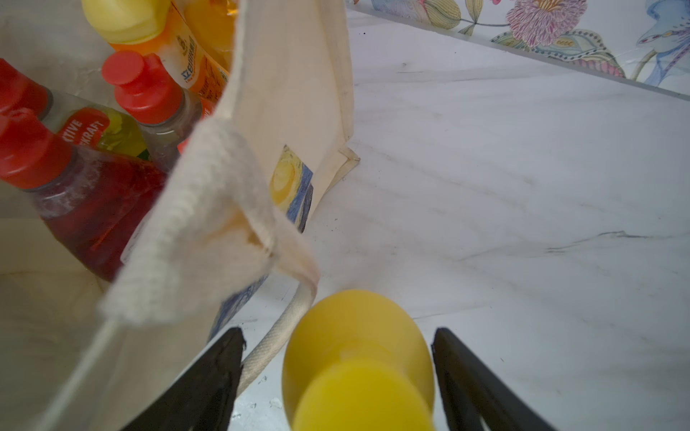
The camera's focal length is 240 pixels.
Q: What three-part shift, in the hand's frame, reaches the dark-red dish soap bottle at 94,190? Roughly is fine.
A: left by 6 inches; up by 1 inch; forward by 3 inches
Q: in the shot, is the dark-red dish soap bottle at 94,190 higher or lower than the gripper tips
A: higher
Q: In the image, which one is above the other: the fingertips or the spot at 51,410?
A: the fingertips
